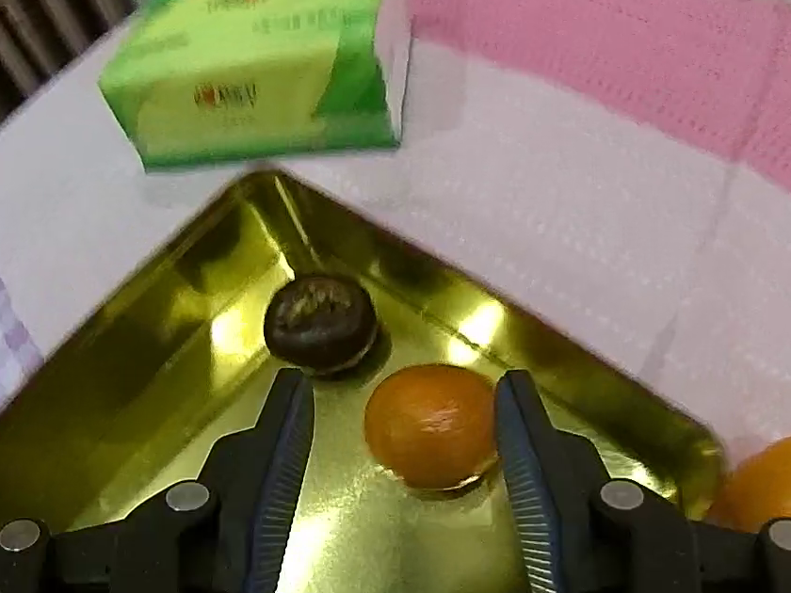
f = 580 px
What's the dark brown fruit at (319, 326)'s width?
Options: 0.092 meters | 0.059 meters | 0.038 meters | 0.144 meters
0.038 meters
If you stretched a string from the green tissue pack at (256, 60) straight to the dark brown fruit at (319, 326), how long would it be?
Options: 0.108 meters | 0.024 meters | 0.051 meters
0.108 meters
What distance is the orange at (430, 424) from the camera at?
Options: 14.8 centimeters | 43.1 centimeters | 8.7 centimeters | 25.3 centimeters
14.8 centimeters
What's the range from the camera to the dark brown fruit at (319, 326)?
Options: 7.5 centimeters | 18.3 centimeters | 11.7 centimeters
18.3 centimeters
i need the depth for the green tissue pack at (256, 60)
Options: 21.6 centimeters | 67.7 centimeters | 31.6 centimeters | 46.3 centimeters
21.6 centimeters
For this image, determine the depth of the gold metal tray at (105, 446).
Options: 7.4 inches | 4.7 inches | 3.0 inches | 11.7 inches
7.4 inches
